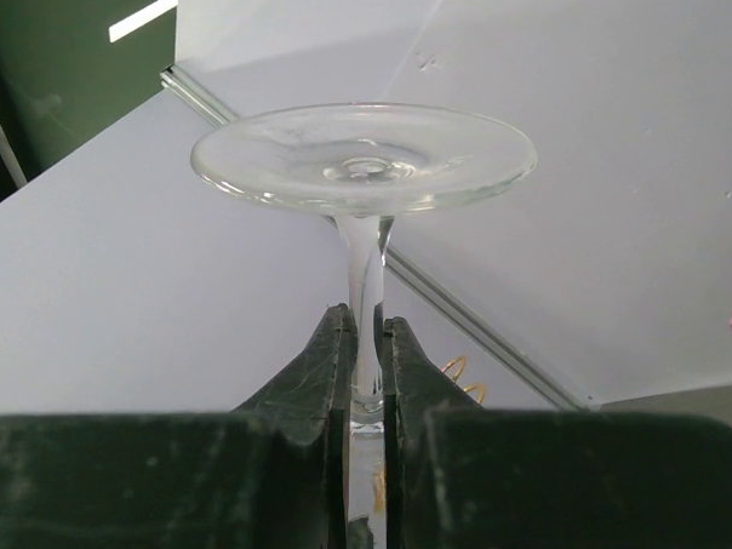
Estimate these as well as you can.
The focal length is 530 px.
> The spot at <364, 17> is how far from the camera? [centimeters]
Roughly 61.9 centimeters.
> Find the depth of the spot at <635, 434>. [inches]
Roughly 1.3 inches.
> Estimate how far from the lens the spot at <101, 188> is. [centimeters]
Roughly 81.9 centimeters.
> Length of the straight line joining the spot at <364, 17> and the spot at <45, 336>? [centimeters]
Roughly 59.5 centimeters.
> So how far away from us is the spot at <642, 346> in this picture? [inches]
Roughly 28.9 inches.
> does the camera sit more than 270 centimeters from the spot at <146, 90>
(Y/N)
N.
